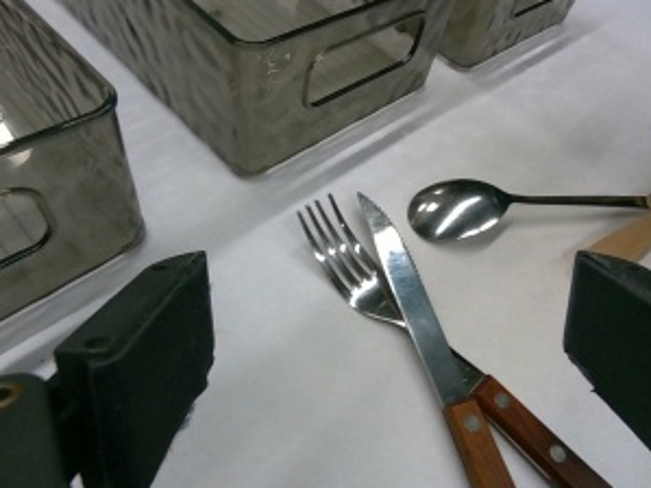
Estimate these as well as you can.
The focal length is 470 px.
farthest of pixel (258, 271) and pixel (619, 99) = pixel (619, 99)
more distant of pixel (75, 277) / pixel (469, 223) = pixel (469, 223)
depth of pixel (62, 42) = 16.7 centimetres
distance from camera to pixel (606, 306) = 8.3 centimetres
